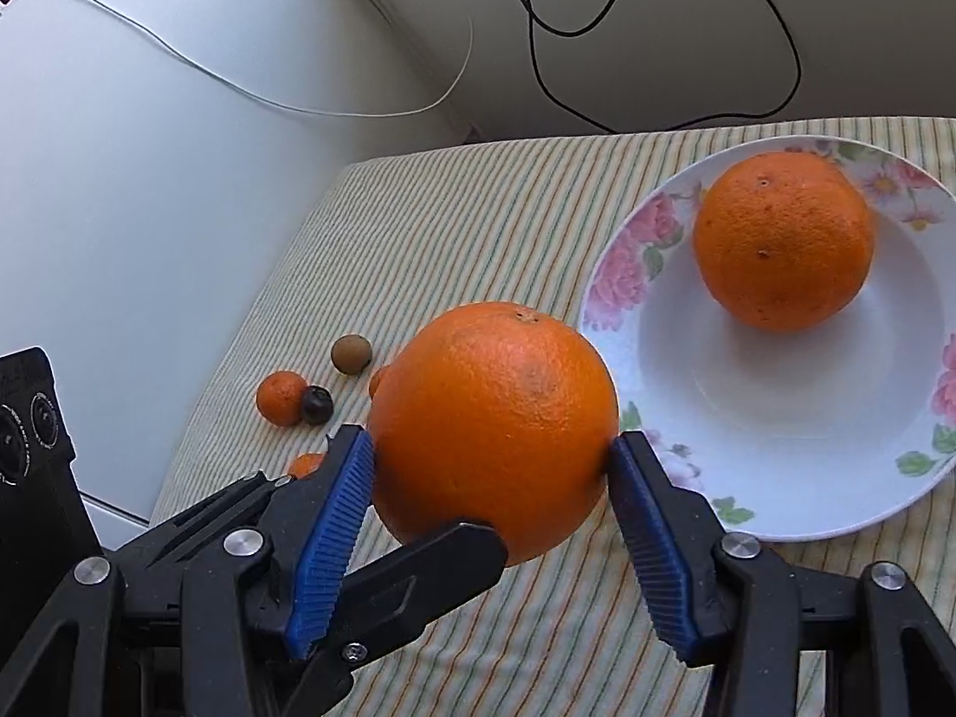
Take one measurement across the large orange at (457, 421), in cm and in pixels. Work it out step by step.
Actual size ≈ 5.3 cm
Opposite edges: (371, 404), (607, 453)
Size in pixels = √((607 - 371)² + (453 - 404)²) = 241 px
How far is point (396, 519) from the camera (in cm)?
11.1
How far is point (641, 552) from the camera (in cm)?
8.9
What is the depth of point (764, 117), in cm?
45.1
